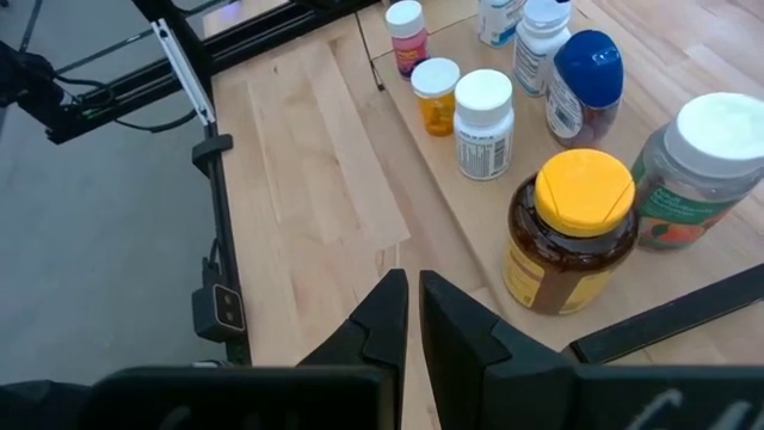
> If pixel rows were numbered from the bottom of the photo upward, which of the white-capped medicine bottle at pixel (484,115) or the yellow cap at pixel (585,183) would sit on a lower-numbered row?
the yellow cap
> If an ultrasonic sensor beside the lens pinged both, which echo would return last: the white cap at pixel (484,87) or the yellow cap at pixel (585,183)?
the white cap
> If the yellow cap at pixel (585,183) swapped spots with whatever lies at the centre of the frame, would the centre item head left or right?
right
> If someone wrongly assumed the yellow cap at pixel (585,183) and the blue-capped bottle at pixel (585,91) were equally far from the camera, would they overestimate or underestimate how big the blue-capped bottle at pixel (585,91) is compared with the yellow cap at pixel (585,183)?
underestimate
